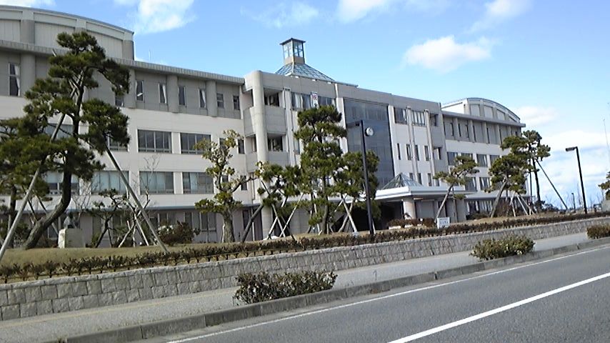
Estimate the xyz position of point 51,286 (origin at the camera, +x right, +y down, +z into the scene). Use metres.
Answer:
(-5.39, 2.45, 12.19)

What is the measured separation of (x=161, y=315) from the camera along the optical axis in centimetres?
1070

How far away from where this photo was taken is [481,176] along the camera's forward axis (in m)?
75.0

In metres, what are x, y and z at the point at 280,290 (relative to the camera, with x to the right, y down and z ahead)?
(-0.49, 2.38, 11.48)

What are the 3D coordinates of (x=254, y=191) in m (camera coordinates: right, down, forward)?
(-4.30, 1.74, 48.97)

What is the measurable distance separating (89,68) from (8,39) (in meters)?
29.3

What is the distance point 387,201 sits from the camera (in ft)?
183

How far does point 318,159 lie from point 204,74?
19.9 metres

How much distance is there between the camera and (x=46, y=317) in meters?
11.5

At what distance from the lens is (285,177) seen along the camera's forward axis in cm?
3028

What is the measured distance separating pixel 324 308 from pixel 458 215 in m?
56.0

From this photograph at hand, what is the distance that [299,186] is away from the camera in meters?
31.1

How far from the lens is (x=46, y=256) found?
17594mm

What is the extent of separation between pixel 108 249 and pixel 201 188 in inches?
1032

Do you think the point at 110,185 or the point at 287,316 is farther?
the point at 110,185

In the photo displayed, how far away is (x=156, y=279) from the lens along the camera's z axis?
14039 mm

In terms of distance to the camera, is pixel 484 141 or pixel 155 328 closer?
pixel 155 328

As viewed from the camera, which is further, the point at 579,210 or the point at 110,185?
the point at 579,210

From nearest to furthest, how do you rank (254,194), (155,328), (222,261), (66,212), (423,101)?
(155,328), (222,261), (66,212), (254,194), (423,101)

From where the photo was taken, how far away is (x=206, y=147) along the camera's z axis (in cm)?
3309

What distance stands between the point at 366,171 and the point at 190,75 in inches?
1092

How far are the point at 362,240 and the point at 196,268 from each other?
8216 millimetres

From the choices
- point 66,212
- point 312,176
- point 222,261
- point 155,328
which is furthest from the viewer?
point 66,212
